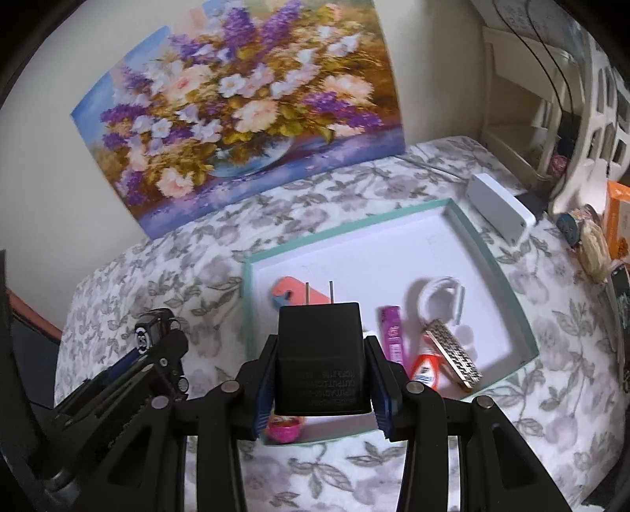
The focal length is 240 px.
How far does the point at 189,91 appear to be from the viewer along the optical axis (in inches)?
10.52

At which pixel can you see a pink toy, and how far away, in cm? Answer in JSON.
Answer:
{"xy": [284, 429], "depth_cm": 18.5}

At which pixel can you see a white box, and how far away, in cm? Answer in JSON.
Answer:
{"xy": [500, 213], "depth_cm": 25.5}

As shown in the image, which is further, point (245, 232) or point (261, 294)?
point (245, 232)

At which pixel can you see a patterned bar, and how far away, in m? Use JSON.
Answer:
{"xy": [453, 355], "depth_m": 0.192}

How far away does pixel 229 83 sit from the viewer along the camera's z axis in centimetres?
27.5

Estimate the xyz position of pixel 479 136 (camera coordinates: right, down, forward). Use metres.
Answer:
(0.408, -0.359, 0.440)

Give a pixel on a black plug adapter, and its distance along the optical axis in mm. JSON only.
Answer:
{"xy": [321, 362], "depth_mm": 95}

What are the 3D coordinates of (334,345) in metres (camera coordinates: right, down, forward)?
(0.006, 0.029, 0.099)

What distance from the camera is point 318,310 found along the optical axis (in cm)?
10.7

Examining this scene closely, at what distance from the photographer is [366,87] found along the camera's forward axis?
30.5cm

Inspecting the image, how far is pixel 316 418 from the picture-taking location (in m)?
0.218

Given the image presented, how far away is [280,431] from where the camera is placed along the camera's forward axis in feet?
0.605

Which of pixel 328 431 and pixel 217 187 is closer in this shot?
pixel 328 431

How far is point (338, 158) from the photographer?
15.94 inches

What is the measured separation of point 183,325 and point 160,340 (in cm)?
22.5

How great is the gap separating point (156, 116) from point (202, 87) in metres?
0.102

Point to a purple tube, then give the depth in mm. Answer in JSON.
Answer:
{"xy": [392, 335], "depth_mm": 233}

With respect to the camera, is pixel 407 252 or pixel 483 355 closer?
pixel 483 355

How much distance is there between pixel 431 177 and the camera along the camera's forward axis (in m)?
0.356

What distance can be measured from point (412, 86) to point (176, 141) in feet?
1.551

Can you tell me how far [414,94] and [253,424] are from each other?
564mm
